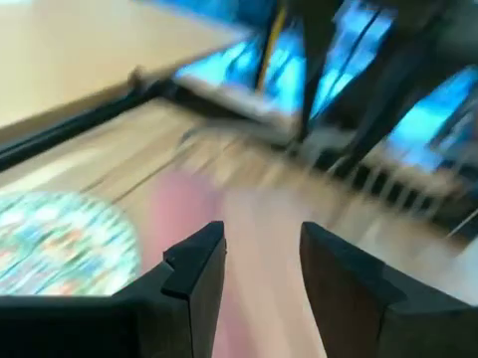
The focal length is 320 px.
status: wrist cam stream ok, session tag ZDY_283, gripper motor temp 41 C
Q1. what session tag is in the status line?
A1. The session tag is ZDY_283.

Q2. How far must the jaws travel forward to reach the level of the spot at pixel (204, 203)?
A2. approx. 0.331 m

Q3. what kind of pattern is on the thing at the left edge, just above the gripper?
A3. multicolored speckled or floral-like, blurry

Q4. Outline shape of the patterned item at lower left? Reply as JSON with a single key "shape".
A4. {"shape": "round"}

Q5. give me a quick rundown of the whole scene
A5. Blurry wrist-cam view with two dark gripper fingers at the bottom, over a light wood-toned surface. There's a patterned item on the left and a pinkish strip running down the middle. Dark structures and bright blue areas fill the upper right.

